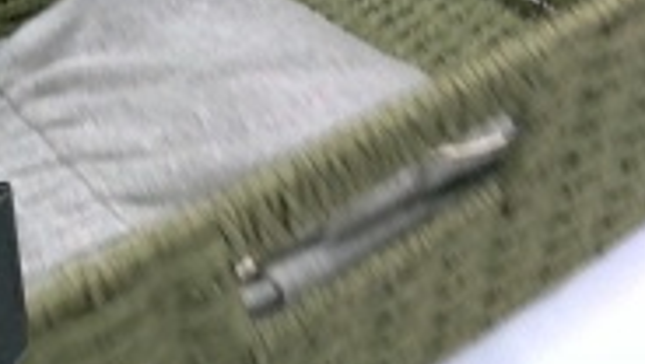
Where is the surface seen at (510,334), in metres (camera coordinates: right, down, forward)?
(0.062, 0.051, 0.260)

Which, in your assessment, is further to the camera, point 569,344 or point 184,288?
point 569,344

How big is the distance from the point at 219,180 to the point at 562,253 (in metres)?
0.117

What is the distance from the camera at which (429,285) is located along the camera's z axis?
0.213 metres

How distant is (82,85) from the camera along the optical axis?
11.84 inches

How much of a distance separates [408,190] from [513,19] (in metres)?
0.188

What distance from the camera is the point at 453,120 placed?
17.0cm

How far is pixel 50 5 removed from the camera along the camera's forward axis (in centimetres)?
36.9

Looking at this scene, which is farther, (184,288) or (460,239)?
(460,239)

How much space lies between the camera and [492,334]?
0.260 metres

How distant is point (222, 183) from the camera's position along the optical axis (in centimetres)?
26.1

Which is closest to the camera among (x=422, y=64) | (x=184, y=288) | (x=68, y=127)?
(x=184, y=288)

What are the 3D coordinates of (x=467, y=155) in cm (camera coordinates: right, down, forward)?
(3.9, -0.7, 20.6)

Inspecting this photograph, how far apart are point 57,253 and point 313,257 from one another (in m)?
0.092

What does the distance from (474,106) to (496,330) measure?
114 millimetres

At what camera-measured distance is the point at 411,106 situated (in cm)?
16.2

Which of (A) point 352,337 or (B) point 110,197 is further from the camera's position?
(B) point 110,197

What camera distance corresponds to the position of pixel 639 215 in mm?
277

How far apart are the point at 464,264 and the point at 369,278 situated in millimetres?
38

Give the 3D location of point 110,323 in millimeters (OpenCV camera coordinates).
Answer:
(-41, 27, 145)

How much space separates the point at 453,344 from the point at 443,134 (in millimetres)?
99

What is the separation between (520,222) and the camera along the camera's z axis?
0.223 metres

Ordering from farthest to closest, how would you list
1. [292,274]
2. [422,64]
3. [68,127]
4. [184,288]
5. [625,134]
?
[422,64] > [68,127] > [625,134] > [292,274] > [184,288]
